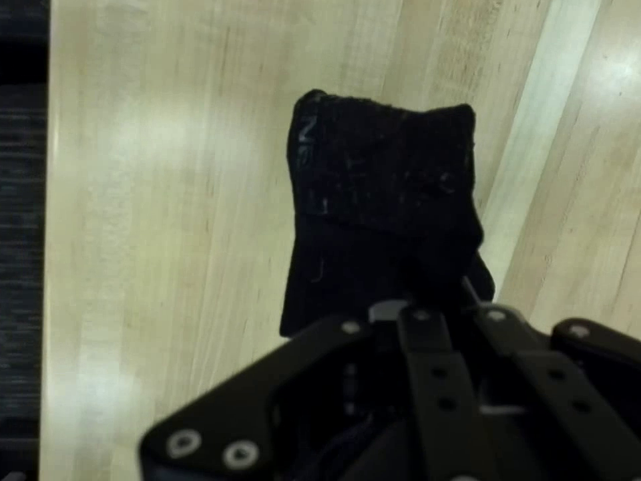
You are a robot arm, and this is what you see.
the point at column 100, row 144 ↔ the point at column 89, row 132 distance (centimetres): 0.8
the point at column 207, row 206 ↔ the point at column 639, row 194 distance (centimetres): 26.3
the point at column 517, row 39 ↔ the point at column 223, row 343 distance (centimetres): 25.6
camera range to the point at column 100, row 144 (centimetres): 28.7
